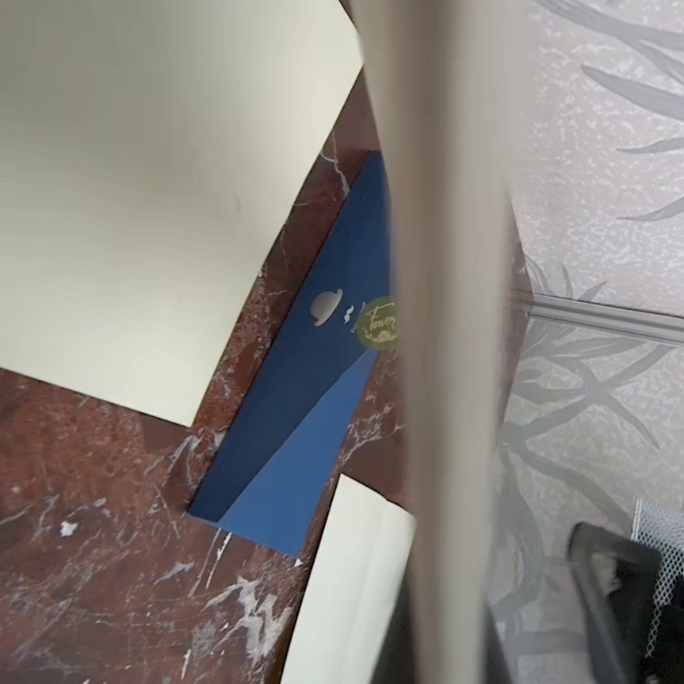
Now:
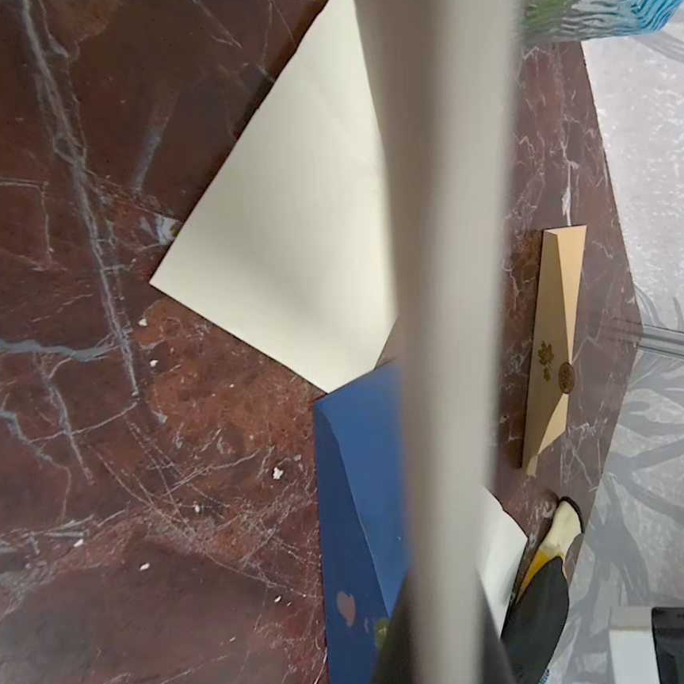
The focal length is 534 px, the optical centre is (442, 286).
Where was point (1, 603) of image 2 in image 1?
out of view
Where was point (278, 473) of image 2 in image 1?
[69, 528]
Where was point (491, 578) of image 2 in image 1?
[380, 579]
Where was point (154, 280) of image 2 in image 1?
out of view
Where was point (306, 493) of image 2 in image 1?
[119, 543]
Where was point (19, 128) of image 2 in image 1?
out of view
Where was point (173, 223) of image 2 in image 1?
out of view
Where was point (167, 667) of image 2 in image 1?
out of view
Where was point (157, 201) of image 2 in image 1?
out of view
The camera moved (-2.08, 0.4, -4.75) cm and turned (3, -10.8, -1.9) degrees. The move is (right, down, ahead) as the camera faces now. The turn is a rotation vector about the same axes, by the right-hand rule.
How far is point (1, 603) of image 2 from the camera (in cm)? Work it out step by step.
Match in image 1: out of view, so can't triangulate
Depth by eye ≈ 17.1 cm
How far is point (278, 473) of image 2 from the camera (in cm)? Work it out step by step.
Match in image 1: (69, 528)
Lens distortion: small, but non-square pixels can throw off triangulation
Depth by eye ≈ 26.0 cm
